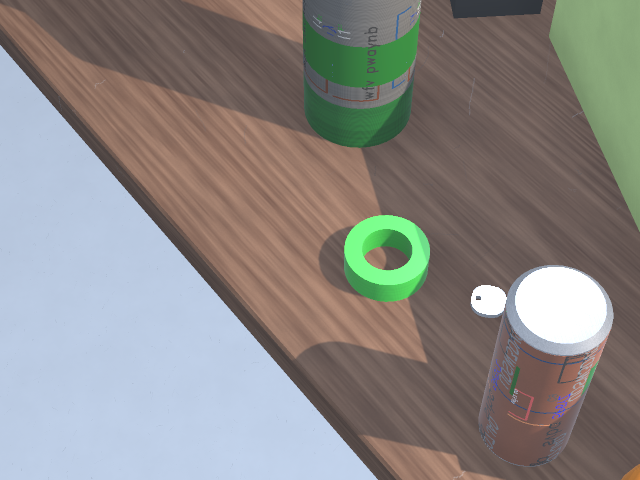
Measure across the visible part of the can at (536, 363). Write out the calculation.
Actual size ≈ 5.1 cm
Opposite edges: (495, 348), (589, 383)
Apparent size = √((589 - 495)² + (383 - 348)²) = 100 px
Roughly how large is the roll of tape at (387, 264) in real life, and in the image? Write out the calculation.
Actual size ≈ 5.7 cm
Opposite edges: (387, 215), (387, 301)
Apparent size = 301 - 215 = 86 px
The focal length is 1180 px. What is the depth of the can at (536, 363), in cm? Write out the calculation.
Depth = focal length × actual size / apparent size = 1180 × 5.1 / 100 = 60.2 cm
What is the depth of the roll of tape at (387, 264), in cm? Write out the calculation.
Depth = focal length × actual size / apparent size = 1180 × 5.7 / 86 = 78.2 cm
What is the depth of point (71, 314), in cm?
167.6
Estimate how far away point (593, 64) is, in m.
0.805
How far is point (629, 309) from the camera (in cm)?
74.1
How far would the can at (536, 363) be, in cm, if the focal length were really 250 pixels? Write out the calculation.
Depth = focal length × actual size / apparent size = 250 × 5.1 / 100 = 12.8 cm
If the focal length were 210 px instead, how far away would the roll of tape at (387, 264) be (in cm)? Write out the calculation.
Depth = focal length × actual size / apparent size = 210 × 5.7 / 86 = 13.9 cm
